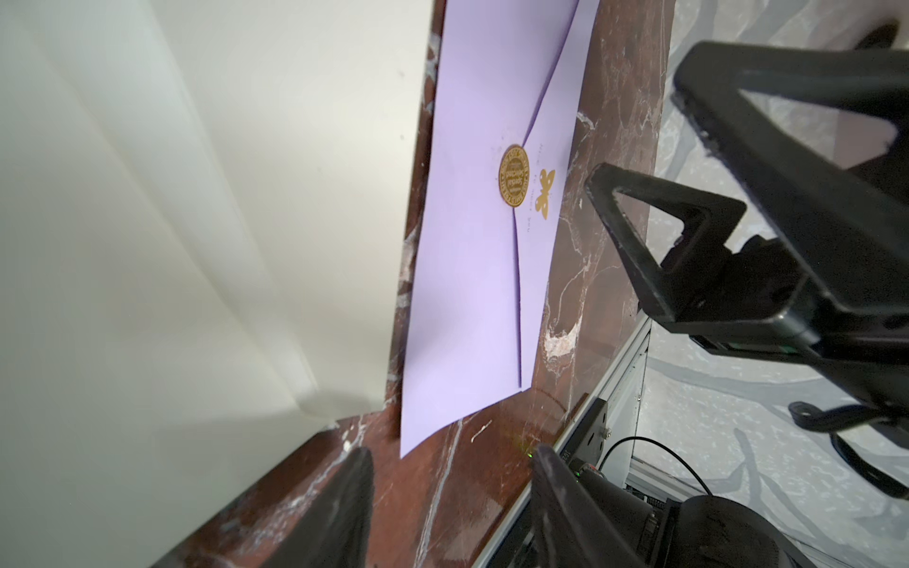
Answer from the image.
measured fingertip distance to the envelope (centimeters):
14.7
gripper line to the gold seal at (x=516, y=166), vertical (wrist cam) (centimeters; use signs: + is down):
-6.6
fingertip plane to the gold seal at (x=516, y=166) (centimeters):
9.6
the gold seal at (x=516, y=166) L/R:
right
